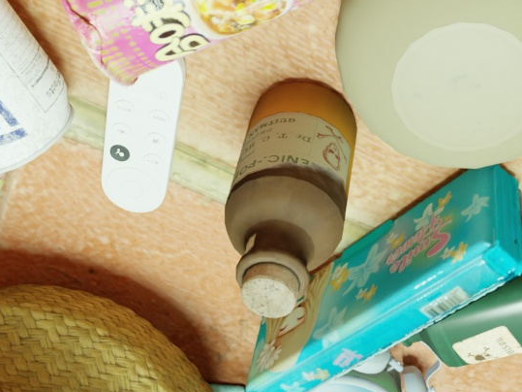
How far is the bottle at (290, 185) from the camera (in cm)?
50.9
